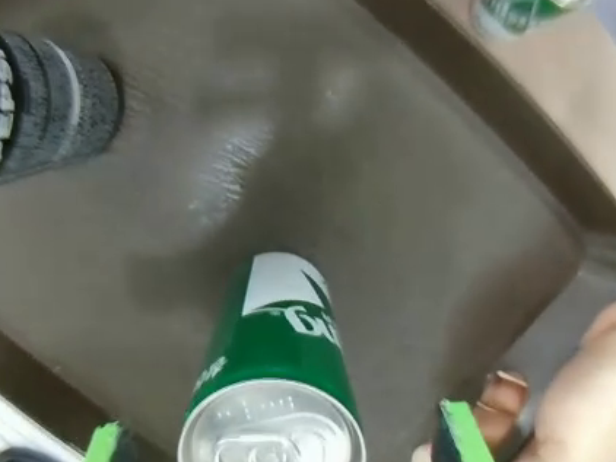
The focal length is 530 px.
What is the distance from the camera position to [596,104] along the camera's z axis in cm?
42.8

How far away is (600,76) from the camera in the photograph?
0.424 m

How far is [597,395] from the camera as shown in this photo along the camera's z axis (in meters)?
0.204

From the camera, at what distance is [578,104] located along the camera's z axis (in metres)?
0.429

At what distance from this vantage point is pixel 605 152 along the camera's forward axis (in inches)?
17.21
